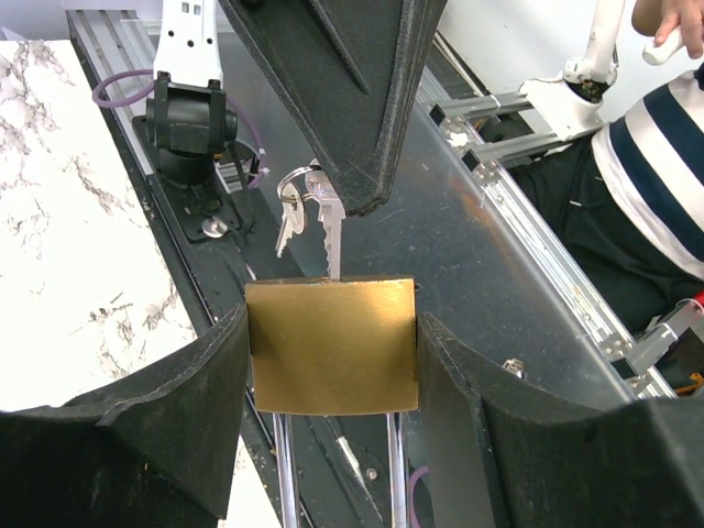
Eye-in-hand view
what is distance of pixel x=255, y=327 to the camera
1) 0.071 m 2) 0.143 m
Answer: 2
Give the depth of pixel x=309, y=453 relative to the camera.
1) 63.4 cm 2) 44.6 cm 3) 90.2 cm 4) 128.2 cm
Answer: 2
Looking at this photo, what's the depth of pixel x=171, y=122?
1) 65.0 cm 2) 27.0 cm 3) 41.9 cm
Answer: 3
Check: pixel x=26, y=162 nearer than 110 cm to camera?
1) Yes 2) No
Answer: 1
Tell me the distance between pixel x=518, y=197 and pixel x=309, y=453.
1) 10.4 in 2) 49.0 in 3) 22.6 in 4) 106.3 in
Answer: 3
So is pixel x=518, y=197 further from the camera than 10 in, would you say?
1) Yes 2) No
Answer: 1
